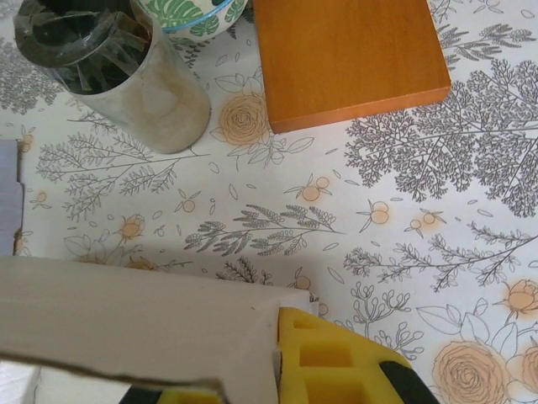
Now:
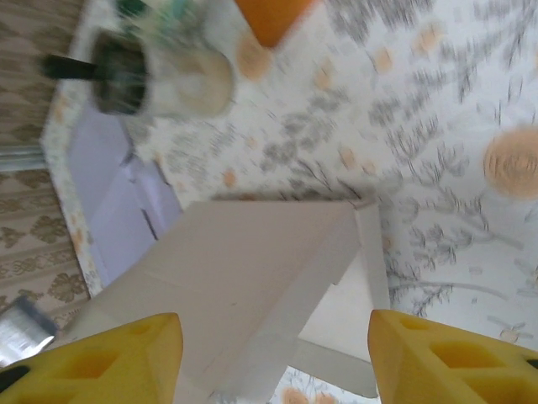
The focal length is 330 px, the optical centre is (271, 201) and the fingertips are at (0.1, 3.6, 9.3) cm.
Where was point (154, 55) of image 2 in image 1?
[150, 50]
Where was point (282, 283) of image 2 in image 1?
out of view
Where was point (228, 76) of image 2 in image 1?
[205, 122]
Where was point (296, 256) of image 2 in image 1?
out of view
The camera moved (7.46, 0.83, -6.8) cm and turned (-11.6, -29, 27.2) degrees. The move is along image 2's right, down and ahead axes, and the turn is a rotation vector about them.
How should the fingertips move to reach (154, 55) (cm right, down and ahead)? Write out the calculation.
Same point in image 1: (150, 50)
Lens distortion: small
Corrected for the turn = (150, 50) rotated by (11.6, 29, -27.2) degrees = (243, 19)
Shift in x = 243 - 154 = 89 px
Pixels from centre = 243 - 271 = -28 px
Depth = (focal length * move right - pixels from centre * move ahead) / shift = (330 * 7.46 - (-28) * (-6.8)) / 89 = (2461.8 - 190.4) / 89 = 2271.4 / 89 = 25.5 cm
Right of the camera ~ -9.2 cm
Down from the camera ~ -11.4 cm
From the fingertips = (right, down, depth) - fingertips = (-9.2, -11.4, 25.5) - (0.1, 3.6, 9.3) = (-9.3, -15.0, 16.2) cm
Between the fingers? no
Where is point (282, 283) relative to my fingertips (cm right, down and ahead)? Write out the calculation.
Same point in image 1: out of view, so can't triangulate
Depth by eye ~ 17.4 cm
Right of the camera = (x - centre x) * depth / focal length = (282 - 271) * 17.4 / 330 = 0.6 cm
Down from the camera = (y - centre y) * depth / focal length = (283 - 201) * 17.4 / 330 = 4.3 cm
From the fingertips = (right, down, depth) - fingertips = (0.6, 4.3, 17.4) - (0.1, 3.6, 9.3) = (0.5, 0.7, 8.1) cm
Between the fingers? no
